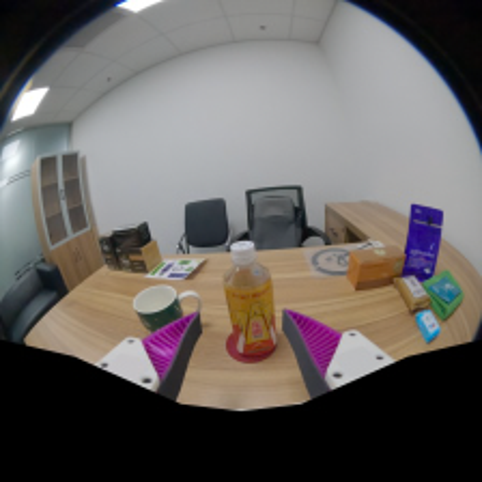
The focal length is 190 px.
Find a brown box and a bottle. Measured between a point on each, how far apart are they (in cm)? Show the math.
Brown box: at (377, 267), depth: about 34.8 cm
Bottle: at (248, 287), depth: about 21.9 cm
Difference in the image plane: about 30.7 cm
Depth difference = 34.8 - 21.9 = 12.9 cm
Straight-line distance = sqrt(difference in the image plane^2 + depth difference^2) = sqrt(30.7^2 + 12.9^2) = 33.3 cm
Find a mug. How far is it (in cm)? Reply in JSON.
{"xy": [166, 310], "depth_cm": 27.8}
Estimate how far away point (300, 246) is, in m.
1.211
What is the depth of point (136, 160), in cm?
167.8
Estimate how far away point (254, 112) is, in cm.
142.0
